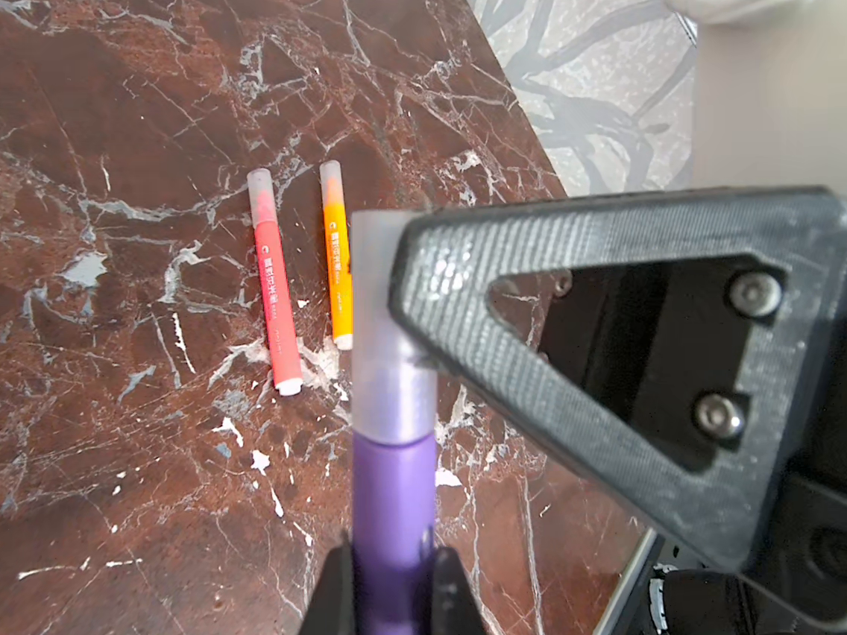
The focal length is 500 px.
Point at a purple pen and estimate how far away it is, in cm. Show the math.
Location: (395, 383)
Edge pixels: (353, 475), (434, 474)
Span in the image = √((434 − 353)² + (475 − 474)²) = 81 px
Actual span ≈ 1.3 cm
Depth = focal length × actual span / span in the image = 500 × 1.3 / 81 = 8.0 cm
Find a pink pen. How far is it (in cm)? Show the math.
Location: (261, 185)
Edge pixels: (256, 169), (290, 394)
Span in the image = √((290 − 256)² + (394 − 169)²) = 228 px
Actual span ≈ 13.5 cm
Depth = focal length × actual span / span in the image = 500 × 13.5 / 228 = 29.6 cm
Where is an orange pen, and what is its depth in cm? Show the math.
Location: (335, 222)
Edge pixels: (330, 161), (345, 349)
Span in the image = √((345 − 330)² + (349 − 161)²) = 189 px
Actual span ≈ 13.3 cm
Depth = focal length × actual span / span in the image = 500 × 13.3 / 189 = 35.2 cm
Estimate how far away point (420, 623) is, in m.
0.07
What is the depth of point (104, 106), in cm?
28.5
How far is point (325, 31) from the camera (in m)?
0.45
